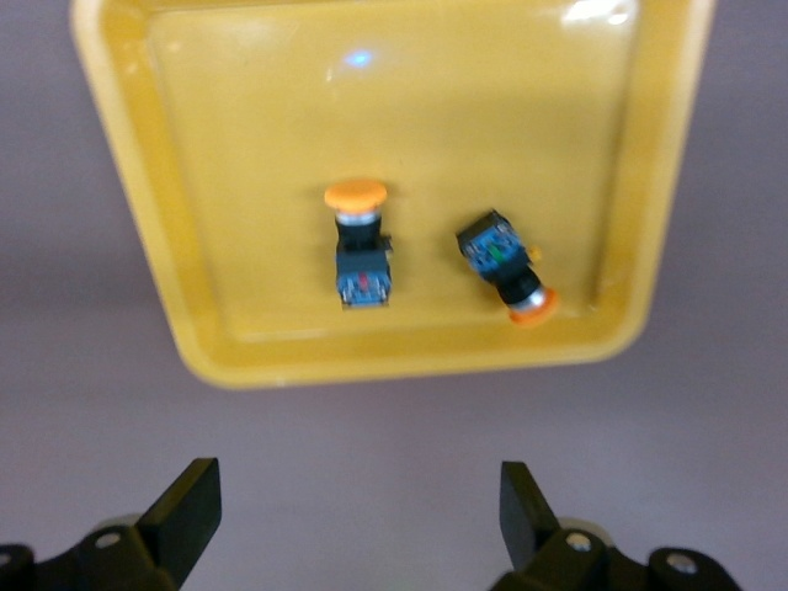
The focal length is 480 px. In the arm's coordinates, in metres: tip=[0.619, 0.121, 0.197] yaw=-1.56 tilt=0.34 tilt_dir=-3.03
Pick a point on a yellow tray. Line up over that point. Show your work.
Yellow tray: at (539, 111)
Going straight down, the gripper lands at: (368, 275)
Gap right in the picture ~ 0.111 m
Gap up in the picture ~ 0.099 m
Picture right, in the arm's axes = (cos(yaw), sin(yaw)) = (cos(-1.56), sin(-1.56)) = (0.011, -1.000)
Picture up, in the arm's axes = (-sin(yaw), cos(yaw)) = (1.000, 0.011)
Move = gap right * picture right + gap up * picture up = 0.111 * (0.011, -1.000) + 0.099 * (1.000, 0.011) = (0.100, -0.110) m
Target = tip + move = (0.619, 0.121) + (0.100, -0.110) = (0.719, 0.011) m
Length of the move = sqrt(0.100**2 + (-0.110)**2) = 0.149 m
Lined up before the move (within 0.02 m)? 0.149 >= 0.02, so no
